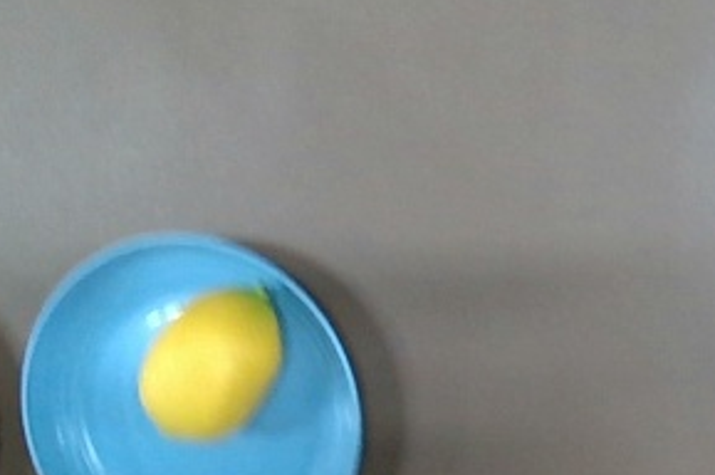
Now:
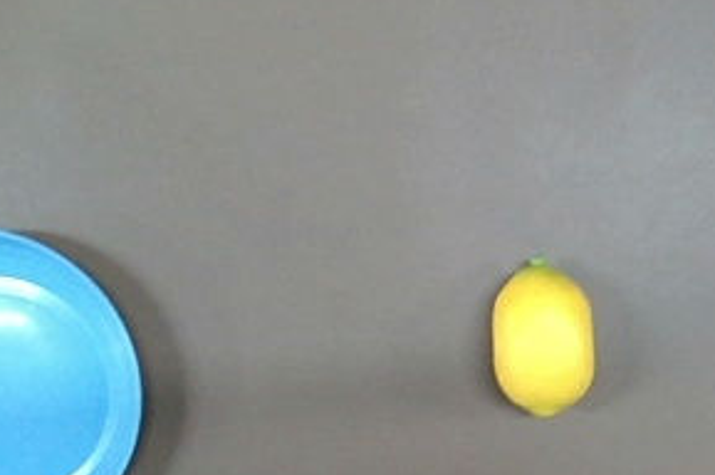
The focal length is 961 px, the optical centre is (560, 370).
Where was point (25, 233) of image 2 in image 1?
[244, 243]
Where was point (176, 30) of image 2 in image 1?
[426, 21]
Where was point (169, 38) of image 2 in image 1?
[417, 29]
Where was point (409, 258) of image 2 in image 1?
[674, 303]
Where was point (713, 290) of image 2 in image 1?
out of view
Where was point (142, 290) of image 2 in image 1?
[366, 316]
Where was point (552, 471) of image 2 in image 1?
out of view
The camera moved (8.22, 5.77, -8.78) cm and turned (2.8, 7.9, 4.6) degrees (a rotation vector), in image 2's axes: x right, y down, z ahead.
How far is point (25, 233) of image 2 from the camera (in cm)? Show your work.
Match in image 1: (244, 243)
Lens distortion: small
Corrected for the turn = (244, 243) rotated by (-2.8, -7.9, -4.6) degrees = (83, 317)
Parallax in y = 317 - 233 = 84 px
Pixels from centre = 317 - 370 = -53 px
Depth = (focal length · move down - pixels from centre · move ahead) / parallax = (961 · 5.77 - (-53) · (-8.78)) / 84 = (5544.97 - 465.34) / 84 = 5079.63 / 84 = 60.5 cm
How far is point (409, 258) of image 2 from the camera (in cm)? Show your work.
Match in image 1: (674, 303)
Lens distortion: small
Corrected for the turn = (674, 303) rotated by (-2.8, -7.9, -4.6) degrees = (537, 347)
Parallax in x = 537 - 409 = 128 px
Pixels from centre = 537 - 560 = -23 px
Depth = (focal length · move right - pixels from centre · move ahead) / parallax = (961 · 8.22 - (-23) · (-8.78)) / 128 = (7899.42 - 201.94) / 128 = 7697.48 / 128 = 60.1 cm
